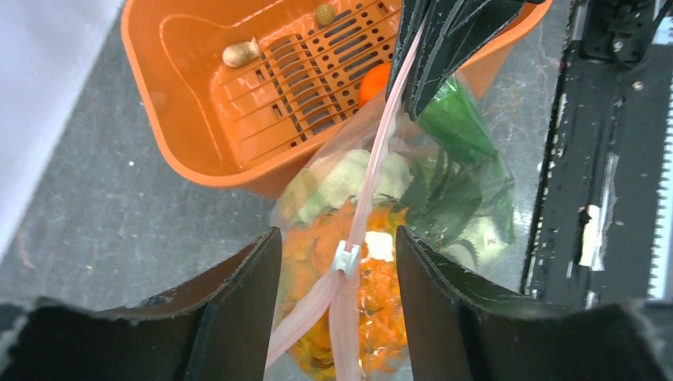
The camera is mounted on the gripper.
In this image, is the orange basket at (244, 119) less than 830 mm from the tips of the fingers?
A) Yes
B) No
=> A
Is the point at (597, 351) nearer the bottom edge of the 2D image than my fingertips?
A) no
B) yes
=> B
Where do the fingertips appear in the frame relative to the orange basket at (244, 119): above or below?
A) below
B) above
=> A
